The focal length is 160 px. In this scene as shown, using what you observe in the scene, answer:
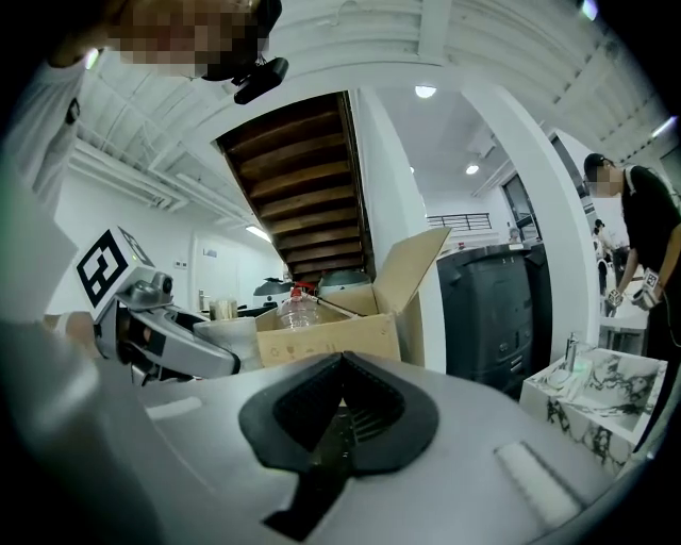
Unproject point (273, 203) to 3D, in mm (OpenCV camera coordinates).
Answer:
(-808, -813, 1785)

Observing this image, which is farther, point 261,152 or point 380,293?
point 261,152

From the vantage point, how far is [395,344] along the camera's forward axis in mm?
379

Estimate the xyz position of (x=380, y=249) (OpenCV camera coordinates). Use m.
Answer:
(0.421, -0.225, 1.662)

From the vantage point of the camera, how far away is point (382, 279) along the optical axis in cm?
73.0

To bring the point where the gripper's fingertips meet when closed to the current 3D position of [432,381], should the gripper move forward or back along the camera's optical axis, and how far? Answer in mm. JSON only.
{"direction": "back", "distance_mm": 47}

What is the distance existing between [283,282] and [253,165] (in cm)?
128.8

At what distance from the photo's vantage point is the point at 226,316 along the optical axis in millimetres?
137

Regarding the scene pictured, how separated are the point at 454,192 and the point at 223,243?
796.0 centimetres

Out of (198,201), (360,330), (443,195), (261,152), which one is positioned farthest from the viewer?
(443,195)

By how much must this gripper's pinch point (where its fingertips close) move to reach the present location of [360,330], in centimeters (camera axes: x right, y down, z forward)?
(5.6, 9.5, 27.6)

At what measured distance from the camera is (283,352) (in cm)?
42.7

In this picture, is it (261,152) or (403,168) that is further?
(261,152)

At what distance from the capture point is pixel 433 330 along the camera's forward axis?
575mm

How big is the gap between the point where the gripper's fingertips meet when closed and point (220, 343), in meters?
0.10

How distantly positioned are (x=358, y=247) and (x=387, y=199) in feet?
4.61

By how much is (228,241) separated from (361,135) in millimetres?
2891

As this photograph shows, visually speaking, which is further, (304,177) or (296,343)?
(304,177)

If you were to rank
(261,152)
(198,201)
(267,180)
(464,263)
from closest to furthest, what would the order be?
(464,263) < (261,152) < (267,180) < (198,201)

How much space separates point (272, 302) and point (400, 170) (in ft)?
4.77

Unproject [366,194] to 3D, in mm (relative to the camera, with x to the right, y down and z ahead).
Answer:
(328, -969, 1904)

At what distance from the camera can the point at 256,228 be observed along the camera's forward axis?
9.040 ft

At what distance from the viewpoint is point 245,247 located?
3210 millimetres

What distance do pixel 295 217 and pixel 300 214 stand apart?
86 mm

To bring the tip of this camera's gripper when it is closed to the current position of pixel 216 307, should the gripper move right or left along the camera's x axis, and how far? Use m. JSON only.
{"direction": "left", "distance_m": 0.116}

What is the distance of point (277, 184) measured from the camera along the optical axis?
5.120 ft

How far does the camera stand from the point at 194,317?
15.1cm
